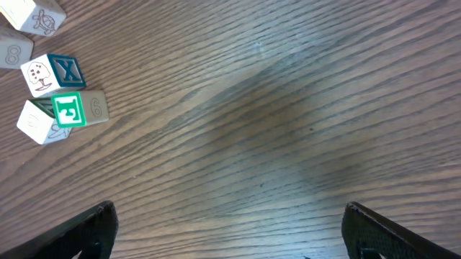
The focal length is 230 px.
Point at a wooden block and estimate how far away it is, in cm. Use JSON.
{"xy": [79, 106], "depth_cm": 19.6}
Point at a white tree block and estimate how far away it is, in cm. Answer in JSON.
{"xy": [16, 45], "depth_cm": 21.3}
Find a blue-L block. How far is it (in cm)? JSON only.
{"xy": [65, 64], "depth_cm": 20.7}
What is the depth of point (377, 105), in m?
0.180
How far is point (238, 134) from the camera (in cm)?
20.5
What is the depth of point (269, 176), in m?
0.207
